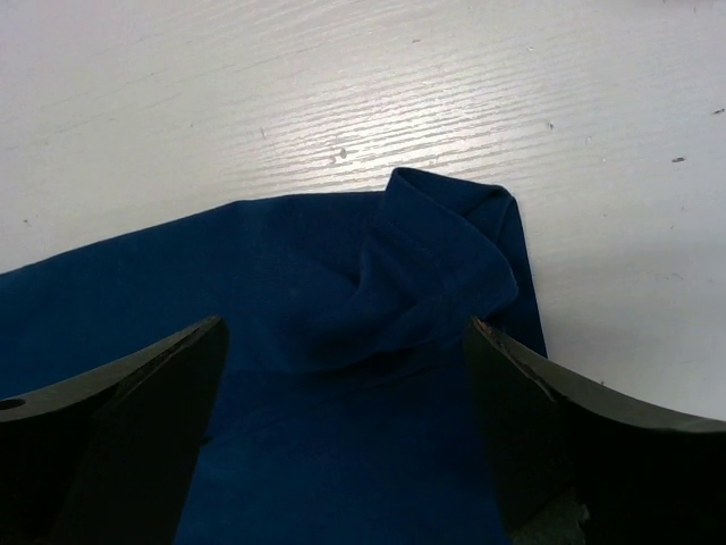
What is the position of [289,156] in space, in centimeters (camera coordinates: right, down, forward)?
(-3.5, -5.8, 21.1)

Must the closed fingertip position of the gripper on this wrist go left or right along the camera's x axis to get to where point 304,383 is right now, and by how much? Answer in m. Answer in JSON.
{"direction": "left", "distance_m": 0.023}

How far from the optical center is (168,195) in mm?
227

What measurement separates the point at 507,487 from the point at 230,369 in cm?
16.2

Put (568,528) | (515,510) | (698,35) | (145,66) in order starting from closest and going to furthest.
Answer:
(568,528), (515,510), (698,35), (145,66)

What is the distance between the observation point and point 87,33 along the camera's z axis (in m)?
0.223

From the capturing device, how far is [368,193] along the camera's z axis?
0.668 ft

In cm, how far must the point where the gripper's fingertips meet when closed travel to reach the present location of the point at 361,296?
6.0

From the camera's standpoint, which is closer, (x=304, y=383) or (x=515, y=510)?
(x=515, y=510)

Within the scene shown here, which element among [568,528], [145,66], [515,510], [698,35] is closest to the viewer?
[568,528]

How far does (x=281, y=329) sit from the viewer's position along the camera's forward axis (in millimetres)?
221

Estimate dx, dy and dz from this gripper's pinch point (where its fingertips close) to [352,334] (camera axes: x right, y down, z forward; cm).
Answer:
(0.1, 0.9, 5.9)

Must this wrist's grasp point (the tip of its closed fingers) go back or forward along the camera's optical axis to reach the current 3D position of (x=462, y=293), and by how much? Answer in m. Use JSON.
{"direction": "forward", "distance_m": 0.041}

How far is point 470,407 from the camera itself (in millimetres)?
207

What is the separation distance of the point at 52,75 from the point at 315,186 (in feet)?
0.510

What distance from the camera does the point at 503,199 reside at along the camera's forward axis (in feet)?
0.614

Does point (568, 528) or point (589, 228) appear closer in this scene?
point (568, 528)

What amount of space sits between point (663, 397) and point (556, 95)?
0.451ft

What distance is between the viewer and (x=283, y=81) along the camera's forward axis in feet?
0.676

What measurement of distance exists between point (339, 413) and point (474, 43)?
180 millimetres

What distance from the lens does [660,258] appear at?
7.23 inches

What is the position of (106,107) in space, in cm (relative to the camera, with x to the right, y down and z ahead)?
(-13.3, -8.9, 22.7)

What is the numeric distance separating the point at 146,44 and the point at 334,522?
0.856 feet

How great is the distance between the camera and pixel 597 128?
0.182 meters

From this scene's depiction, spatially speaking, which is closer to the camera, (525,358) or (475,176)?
(525,358)

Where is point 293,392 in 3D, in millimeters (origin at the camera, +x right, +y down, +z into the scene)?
(-36, 57, 225)

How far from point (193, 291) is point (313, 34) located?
0.452ft
